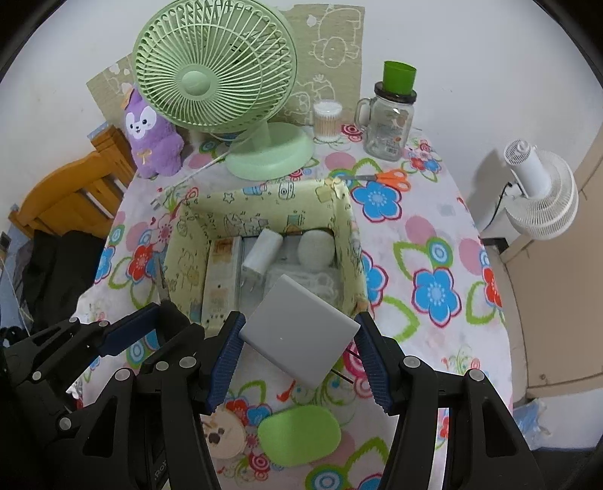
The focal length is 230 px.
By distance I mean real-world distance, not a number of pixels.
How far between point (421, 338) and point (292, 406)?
0.17 metres

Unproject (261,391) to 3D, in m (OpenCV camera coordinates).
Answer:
(-0.045, 0.156, 0.236)

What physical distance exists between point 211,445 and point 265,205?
0.985 ft

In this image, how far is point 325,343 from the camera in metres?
0.10

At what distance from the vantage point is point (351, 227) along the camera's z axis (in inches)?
8.35

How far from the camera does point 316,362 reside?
9.6 cm

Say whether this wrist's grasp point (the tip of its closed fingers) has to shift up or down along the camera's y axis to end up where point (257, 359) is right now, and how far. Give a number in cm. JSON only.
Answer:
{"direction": "down", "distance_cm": 8.4}

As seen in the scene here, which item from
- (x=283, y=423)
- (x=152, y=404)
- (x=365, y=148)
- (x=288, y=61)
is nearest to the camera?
(x=152, y=404)

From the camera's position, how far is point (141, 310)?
0.418ft

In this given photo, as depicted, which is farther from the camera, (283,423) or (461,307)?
(461,307)

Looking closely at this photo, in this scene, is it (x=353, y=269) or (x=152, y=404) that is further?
(x=353, y=269)

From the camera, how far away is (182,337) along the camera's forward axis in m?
0.12

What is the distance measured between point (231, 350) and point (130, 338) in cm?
8.4

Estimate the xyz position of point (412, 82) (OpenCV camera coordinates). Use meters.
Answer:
(0.173, -0.268, 0.247)

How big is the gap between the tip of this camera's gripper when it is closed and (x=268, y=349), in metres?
0.04

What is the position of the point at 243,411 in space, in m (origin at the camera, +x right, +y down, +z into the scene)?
(-0.067, 0.181, 0.225)

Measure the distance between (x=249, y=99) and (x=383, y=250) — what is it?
0.26 metres

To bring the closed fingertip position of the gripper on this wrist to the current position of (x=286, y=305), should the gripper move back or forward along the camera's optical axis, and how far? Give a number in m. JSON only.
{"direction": "back", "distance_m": 0.024}

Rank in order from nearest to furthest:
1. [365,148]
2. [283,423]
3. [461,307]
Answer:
[283,423] < [461,307] < [365,148]

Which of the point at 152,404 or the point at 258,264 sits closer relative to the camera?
the point at 152,404

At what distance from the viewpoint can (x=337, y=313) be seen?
0.10m

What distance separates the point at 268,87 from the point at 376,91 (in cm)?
19.1

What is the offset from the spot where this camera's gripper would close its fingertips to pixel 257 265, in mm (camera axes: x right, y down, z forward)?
(-47, -28, 122)

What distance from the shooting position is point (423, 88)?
14.00 inches

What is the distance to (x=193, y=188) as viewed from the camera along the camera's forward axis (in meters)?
0.39

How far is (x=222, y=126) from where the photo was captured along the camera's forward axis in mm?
264

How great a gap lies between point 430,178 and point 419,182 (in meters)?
0.03
